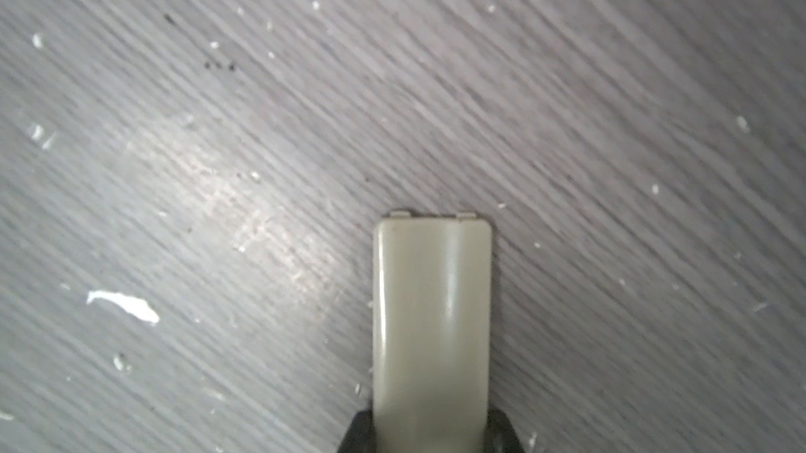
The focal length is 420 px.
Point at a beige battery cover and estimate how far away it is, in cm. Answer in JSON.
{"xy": [429, 251], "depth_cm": 8.2}
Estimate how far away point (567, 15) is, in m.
0.078
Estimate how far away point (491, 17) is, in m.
0.079
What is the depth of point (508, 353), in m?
0.093
